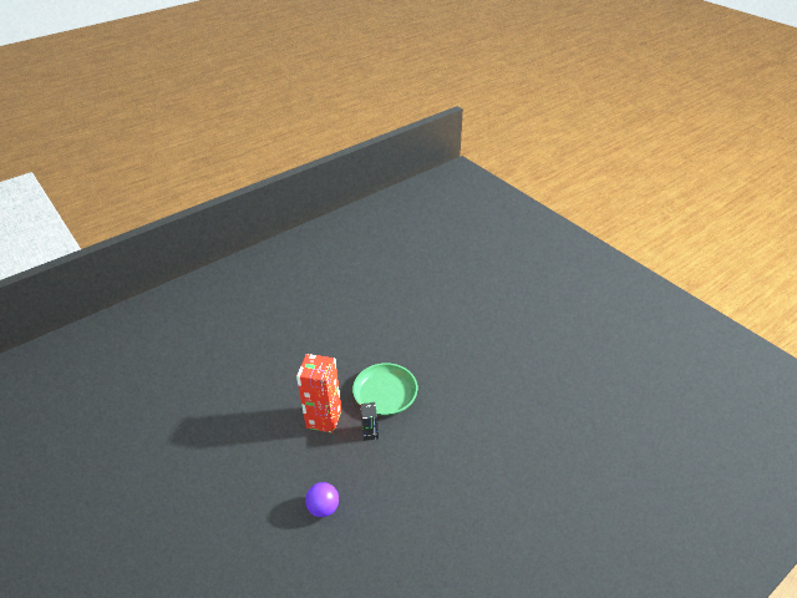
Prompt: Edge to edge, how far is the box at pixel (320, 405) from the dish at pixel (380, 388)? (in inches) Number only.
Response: 0.9

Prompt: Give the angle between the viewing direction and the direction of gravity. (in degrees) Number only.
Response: 47

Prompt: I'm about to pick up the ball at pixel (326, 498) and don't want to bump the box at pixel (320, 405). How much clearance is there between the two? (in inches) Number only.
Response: 3.7

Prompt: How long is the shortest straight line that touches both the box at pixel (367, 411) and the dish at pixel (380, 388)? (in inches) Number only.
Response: 0.3

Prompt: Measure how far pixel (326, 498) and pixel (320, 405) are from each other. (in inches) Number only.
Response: 5.1

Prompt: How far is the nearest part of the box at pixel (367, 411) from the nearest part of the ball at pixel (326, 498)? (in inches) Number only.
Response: 3.6

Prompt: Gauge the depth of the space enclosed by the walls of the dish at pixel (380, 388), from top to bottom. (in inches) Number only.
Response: 0.5

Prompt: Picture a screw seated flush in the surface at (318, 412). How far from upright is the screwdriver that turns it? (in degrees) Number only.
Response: 90

